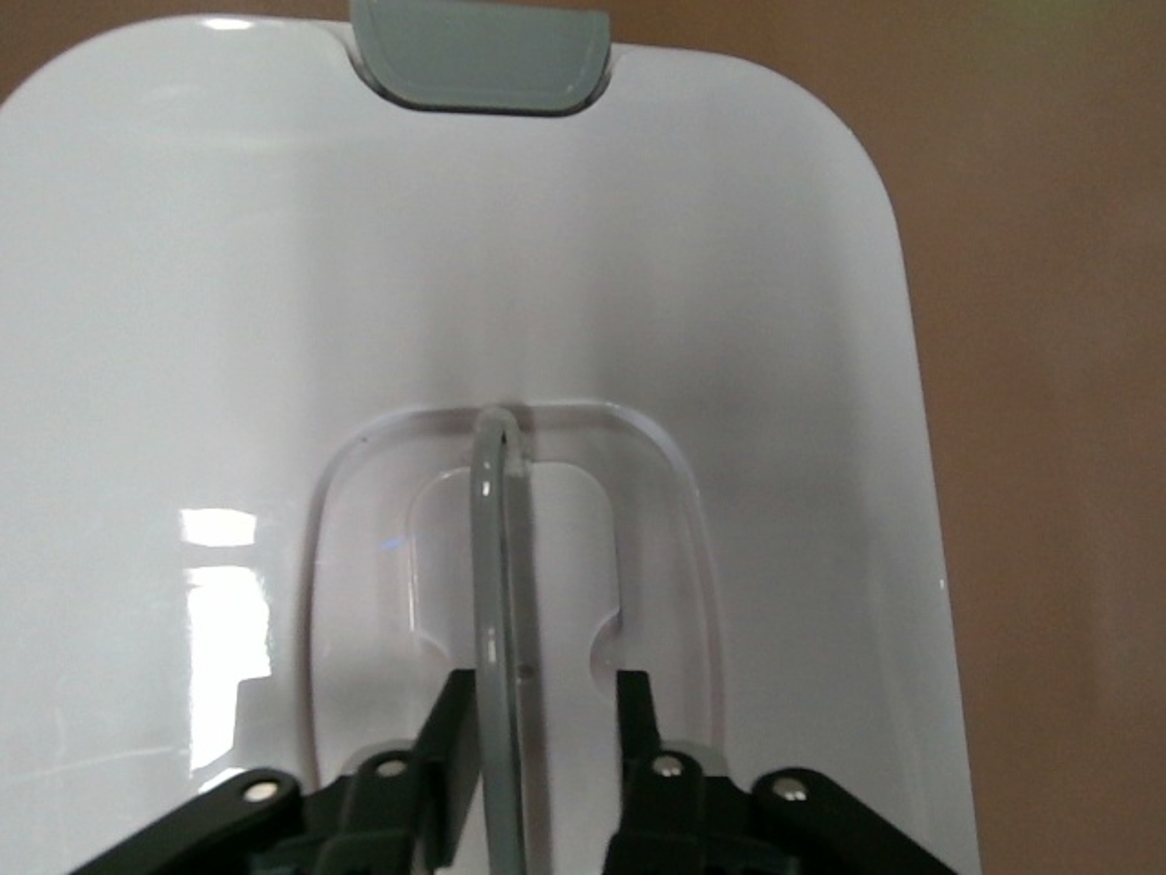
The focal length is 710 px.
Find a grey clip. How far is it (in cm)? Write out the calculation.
Location: (456, 55)
Opposite edges: (358, 50), (606, 63)
Apparent span = sqrt((606 - 358)^2 + (63 - 50)^2) = 248 px
Real span ≈ 7.4 cm
Distance = focal length * real span / apparent span = 710 * 7.4 / 248 = 21.2 cm
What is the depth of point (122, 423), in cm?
18.1
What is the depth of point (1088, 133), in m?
0.42
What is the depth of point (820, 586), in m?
0.21
